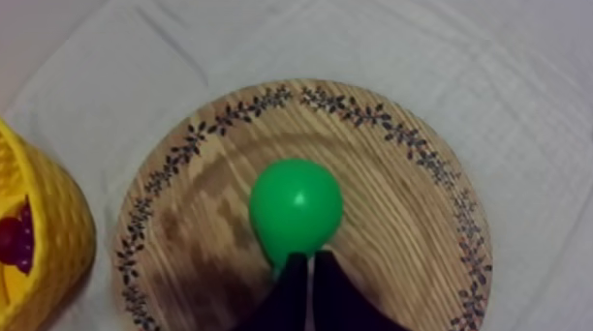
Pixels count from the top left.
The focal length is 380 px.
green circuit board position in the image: can't see any green circuit board
depth of the spot at [398, 221]: 29.9 centimetres
depth of the spot at [449, 127]: 31.7 centimetres
the wooden board at [407, 244] depth (from camera): 29.2 centimetres
